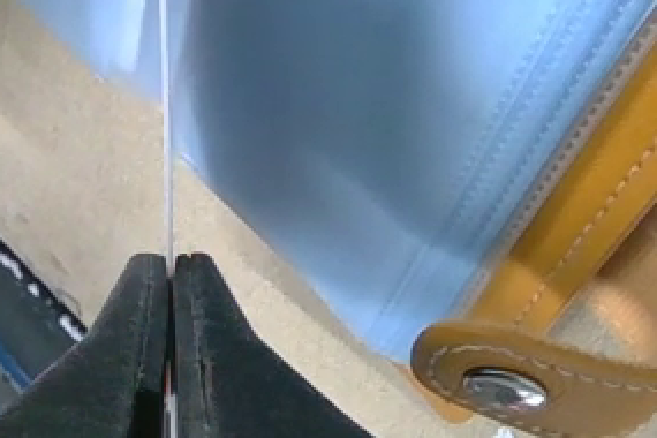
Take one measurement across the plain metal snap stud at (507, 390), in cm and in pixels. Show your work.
Actual size ≈ 1.0 cm
Edge pixels: (464, 380), (547, 400)
Size in the image = √((547 − 464)² + (400 − 380)²) = 85 px
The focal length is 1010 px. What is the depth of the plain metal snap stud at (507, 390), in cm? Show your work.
Depth = focal length × actual size / size in the image = 1010 × 1.0 / 85 = 11.9 cm
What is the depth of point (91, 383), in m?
0.094
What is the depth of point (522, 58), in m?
0.118
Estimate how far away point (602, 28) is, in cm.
10.8
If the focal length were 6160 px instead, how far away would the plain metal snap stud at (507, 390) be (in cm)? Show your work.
Depth = focal length × actual size / size in the image = 6160 × 1.0 / 85 = 72.5 cm
